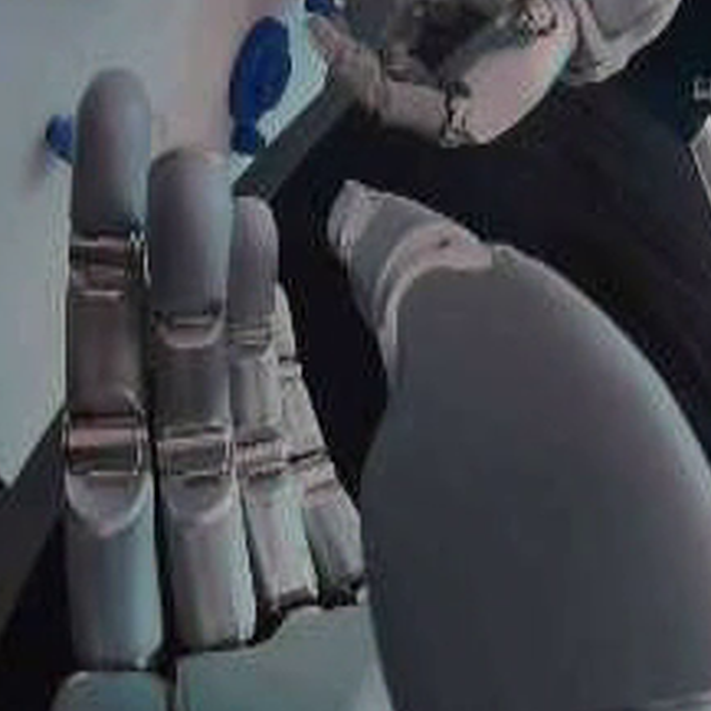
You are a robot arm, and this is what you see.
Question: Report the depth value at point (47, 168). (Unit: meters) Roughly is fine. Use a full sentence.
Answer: Relative to the camera, point (47, 168) sits at a depth of 0.14 m.

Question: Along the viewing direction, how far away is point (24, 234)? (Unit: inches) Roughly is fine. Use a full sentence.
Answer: Point (24, 234) has a depth from the camera of 6 in.

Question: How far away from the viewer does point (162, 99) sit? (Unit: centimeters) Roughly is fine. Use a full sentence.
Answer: Relative to the camera, point (162, 99) sits at a depth of 19 cm.

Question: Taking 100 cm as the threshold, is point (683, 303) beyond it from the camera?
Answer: Yep

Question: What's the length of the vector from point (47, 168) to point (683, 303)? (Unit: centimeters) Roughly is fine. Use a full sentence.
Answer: Going straight from point (47, 168) to point (683, 303) covers 213 cm.

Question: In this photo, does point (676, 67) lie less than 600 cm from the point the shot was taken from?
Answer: Yep

